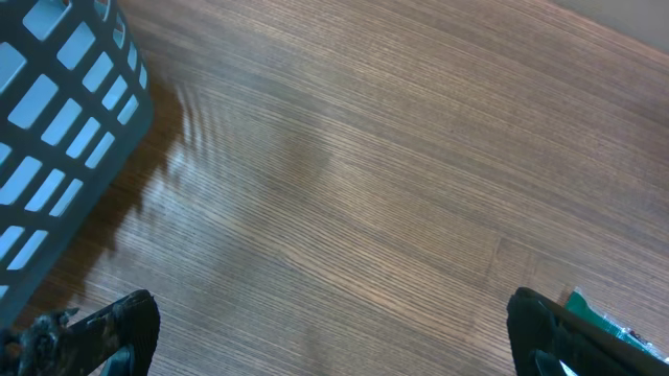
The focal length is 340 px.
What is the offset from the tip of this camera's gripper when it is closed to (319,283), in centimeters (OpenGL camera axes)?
(-1.2, -4.1, -17.3)

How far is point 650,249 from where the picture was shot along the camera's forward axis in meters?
0.308

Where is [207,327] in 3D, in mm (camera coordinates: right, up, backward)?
(-96, -104, -252)

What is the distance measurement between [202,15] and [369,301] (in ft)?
1.015

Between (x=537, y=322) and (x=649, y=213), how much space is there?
1.130 ft

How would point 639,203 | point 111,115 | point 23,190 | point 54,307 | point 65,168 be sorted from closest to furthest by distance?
1. point 23,190
2. point 65,168
3. point 111,115
4. point 54,307
5. point 639,203

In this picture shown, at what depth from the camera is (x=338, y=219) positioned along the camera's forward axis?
0.285m

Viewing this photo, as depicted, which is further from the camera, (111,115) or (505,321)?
(505,321)

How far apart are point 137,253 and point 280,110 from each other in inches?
6.56

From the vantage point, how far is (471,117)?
32.7 centimetres

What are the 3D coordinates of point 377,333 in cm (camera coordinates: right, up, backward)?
(3.3, -11.3, -26.2)

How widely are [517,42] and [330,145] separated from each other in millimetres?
238

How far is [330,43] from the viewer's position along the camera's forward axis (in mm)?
335

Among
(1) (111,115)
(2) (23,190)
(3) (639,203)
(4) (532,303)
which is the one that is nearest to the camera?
(4) (532,303)

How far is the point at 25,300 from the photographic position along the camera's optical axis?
0.238m

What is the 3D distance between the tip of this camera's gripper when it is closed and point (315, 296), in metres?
0.178

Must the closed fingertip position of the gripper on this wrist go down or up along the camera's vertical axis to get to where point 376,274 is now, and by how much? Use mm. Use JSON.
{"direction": "down", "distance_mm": 36}

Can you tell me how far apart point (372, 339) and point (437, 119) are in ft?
0.671

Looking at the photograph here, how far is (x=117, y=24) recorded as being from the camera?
19.8cm

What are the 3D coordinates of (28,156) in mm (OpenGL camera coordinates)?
(-158, 17, -172)

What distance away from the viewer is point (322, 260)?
27.4 centimetres

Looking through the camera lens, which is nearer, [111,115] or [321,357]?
[111,115]

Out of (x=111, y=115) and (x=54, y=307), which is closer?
(x=111, y=115)

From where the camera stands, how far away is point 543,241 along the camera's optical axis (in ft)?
0.980

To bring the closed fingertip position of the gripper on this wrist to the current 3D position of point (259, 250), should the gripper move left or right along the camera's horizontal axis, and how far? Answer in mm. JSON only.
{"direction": "left", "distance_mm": 60}

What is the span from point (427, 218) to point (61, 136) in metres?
0.261

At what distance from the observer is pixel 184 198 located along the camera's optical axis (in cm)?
27.7
